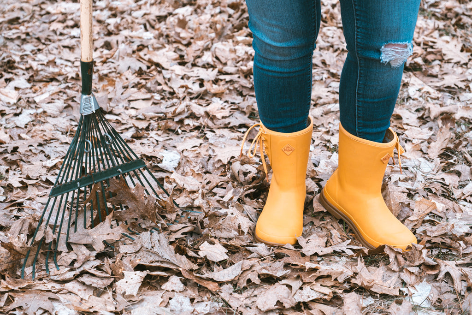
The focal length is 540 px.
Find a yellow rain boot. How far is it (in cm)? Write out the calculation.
Position in the image: (282, 183)
Edge pixels: (280, 244), (286, 133)
Size in the image = √((286 - 280)² + (244 - 133)²) = 111 px
True size ≈ 24.0 cm
Distance = focal length × true size / size in the image = 540 × 24.0 / 111 = 116.8 cm
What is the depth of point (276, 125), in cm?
112.3
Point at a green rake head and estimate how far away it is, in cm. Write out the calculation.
Position in the image: (89, 185)
Edge pixels: (22, 276), (121, 139)
Size in the image = √((121 - 22)² + (276 - 139)²) = 169 px
True size ≈ 37.9 cm
Distance = focal length × true size / size in the image = 540 × 37.9 / 169 = 121.1 cm
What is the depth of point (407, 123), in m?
1.616
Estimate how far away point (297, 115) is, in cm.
110.7
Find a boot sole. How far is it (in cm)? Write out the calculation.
Position in the image: (344, 218)
Edge pixels: (319, 195), (372, 249)
Size in the image = √((372 - 319)² + (249 - 195)²) = 76 px
True size ≈ 17.1 cm
Distance = focal length × true size / size in the image = 540 × 17.1 / 76 = 121.5 cm
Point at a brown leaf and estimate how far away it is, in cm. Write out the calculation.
Position in the image: (97, 234)
Edge pixels: (69, 240), (125, 228)
Size in the image = √((125 - 69)² + (240 - 228)²) = 57 px
True size ≈ 12.3 cm
Distance = focal length × true size / size in the image = 540 × 12.3 / 57 = 116.5 cm
